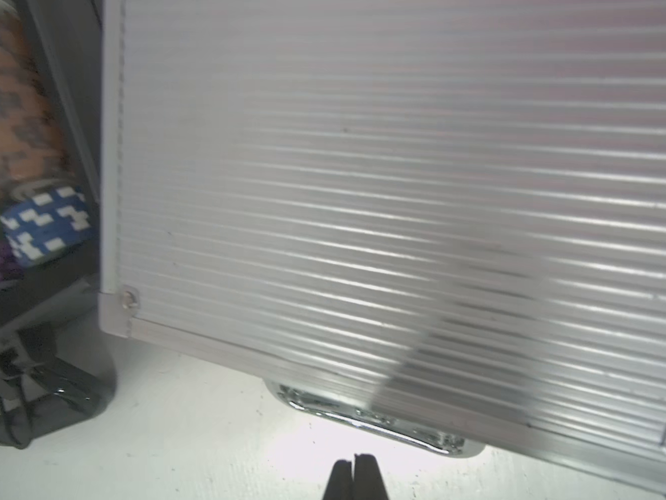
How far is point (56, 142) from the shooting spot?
142 mm

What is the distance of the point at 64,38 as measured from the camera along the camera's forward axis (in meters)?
0.146

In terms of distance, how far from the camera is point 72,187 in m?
0.140

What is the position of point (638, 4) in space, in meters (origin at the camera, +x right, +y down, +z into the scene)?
(0.066, -0.049, 0.079)

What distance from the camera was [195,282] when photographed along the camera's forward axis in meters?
0.115

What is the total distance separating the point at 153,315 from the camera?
4.74 inches

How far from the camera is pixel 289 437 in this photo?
0.582ft

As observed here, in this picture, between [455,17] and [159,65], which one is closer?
[455,17]

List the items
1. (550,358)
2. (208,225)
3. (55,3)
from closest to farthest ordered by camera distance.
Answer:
(550,358), (208,225), (55,3)

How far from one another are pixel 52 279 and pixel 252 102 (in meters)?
0.120

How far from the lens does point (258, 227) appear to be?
0.107 m

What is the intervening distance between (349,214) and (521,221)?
44mm

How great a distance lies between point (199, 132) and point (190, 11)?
35 millimetres

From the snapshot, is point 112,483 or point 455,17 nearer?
point 455,17

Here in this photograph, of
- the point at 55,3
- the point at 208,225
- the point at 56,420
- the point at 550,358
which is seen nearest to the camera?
the point at 550,358

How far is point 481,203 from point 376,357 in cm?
4.8

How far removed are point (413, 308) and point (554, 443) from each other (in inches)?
1.82

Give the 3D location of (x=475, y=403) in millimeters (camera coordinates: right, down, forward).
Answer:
(38, 39, 90)

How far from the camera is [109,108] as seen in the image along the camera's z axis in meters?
0.121

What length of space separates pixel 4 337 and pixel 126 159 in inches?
5.01

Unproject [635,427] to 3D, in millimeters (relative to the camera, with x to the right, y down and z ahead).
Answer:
(72, 40, 81)

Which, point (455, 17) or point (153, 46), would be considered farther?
point (153, 46)

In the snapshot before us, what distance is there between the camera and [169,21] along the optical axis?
11.2 centimetres
